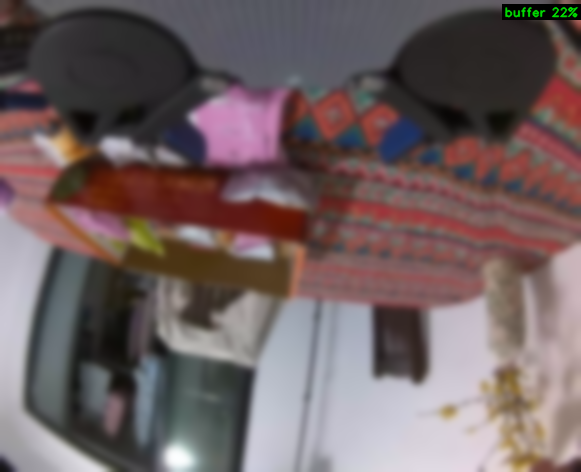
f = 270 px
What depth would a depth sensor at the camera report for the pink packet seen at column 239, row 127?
7.1 inches
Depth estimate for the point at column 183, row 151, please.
4.4 inches
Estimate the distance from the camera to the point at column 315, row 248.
15.8 inches
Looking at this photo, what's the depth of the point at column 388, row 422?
31.6 inches
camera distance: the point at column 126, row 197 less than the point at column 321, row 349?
yes
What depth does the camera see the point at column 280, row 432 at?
57.8 inches
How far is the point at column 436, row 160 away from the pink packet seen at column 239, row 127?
6.5 inches
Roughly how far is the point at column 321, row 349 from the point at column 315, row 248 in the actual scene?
58.8 inches
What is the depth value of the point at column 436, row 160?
8.2 inches
